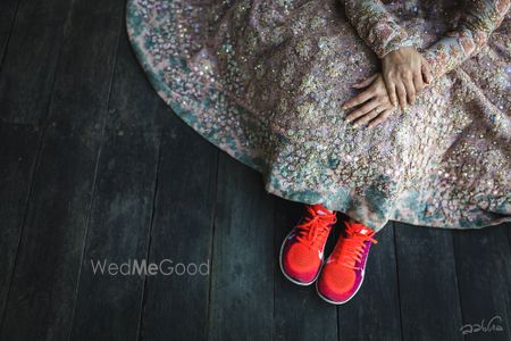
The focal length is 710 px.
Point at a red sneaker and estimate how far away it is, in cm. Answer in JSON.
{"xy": [345, 265], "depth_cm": 155.3}
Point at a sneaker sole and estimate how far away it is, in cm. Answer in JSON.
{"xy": [345, 301], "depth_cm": 155.3}
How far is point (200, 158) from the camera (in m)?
1.688
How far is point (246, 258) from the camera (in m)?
1.591
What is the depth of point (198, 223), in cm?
161.9
